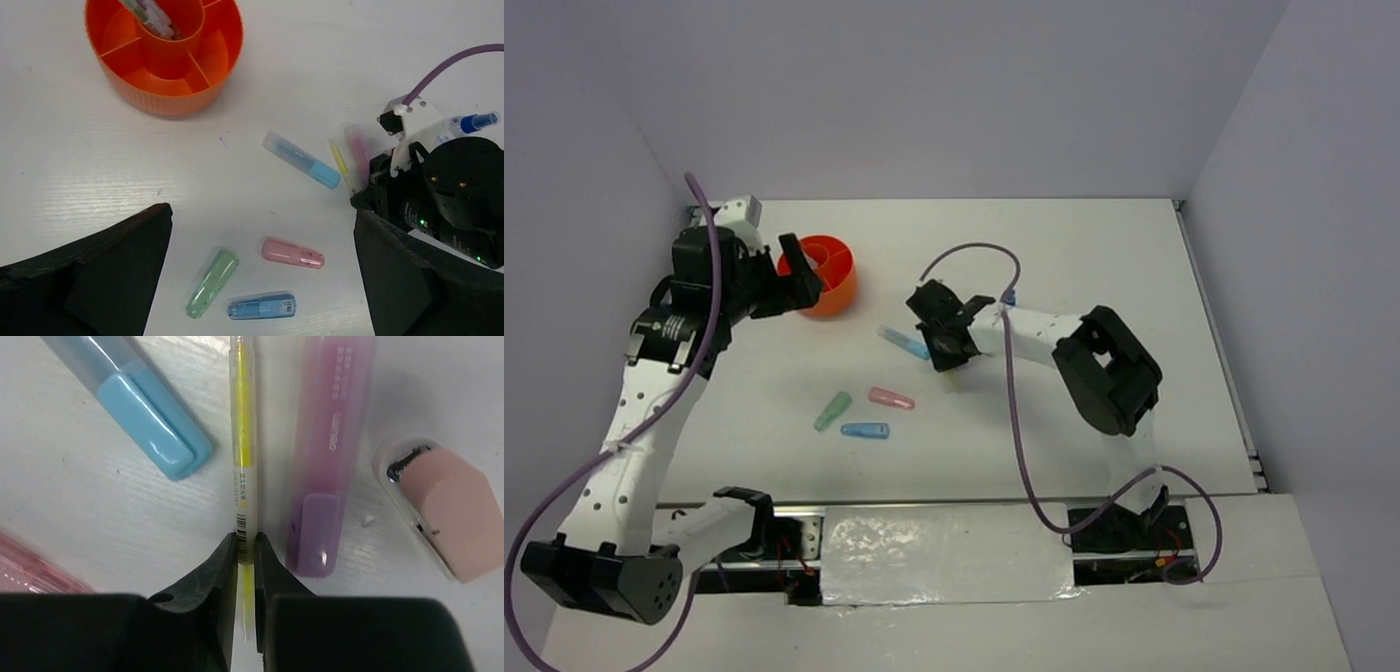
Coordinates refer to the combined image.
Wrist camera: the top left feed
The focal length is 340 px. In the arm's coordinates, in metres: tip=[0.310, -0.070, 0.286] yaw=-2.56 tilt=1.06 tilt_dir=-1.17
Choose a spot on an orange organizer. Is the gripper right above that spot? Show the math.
Orange organizer: at (162, 43)
Going straight down, the gripper lands at: (198, 221)
Error right in the image ≈ -0.051 m
Error up in the image ≈ 0.157 m
Image right, in the arm's axes = (cos(yaw), sin(yaw)) = (cos(-2.56), sin(-2.56)) = (-0.836, -0.549)
Image up, in the arm's axes = (-sin(yaw), cos(yaw)) = (0.549, -0.836)
Move = error right × image right + error up × image up = -0.051 × (-0.836, -0.549) + 0.157 × (0.549, -0.836) = (0.129, -0.103) m
Target = tip + move = (0.310, -0.070) + (0.129, -0.103) = (0.439, -0.173) m
Length of the move = √(0.129² + (-0.103)²) = 0.165 m
Lined up (within 0.02 m)? 0.165 ≥ 0.02, so no
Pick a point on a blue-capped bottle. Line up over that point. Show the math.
Blue-capped bottle: at (471, 123)
Going straight down, the gripper lands at: (198, 221)
Error right in the image ≈ 0.322 m
Error up in the image ≈ 0.126 m
Image right, in the arm's axes = (cos(yaw), sin(yaw)) = (cos(-2.56), sin(-2.56)) = (-0.836, -0.549)
Image up, in the arm's axes = (-sin(yaw), cos(yaw)) = (0.549, -0.836)
Move = error right × image right + error up × image up = 0.322 × (-0.836, -0.549) + 0.126 × (0.549, -0.836) = (-0.200, -0.282) m
Target = tip + move = (0.310, -0.070) + (-0.200, -0.282) = (0.110, -0.352) m
Length of the move = √((-0.200)² + (-0.282)²) = 0.346 m
Lined up before moving (within 0.02 m)? 0.346 ≥ 0.02, so no
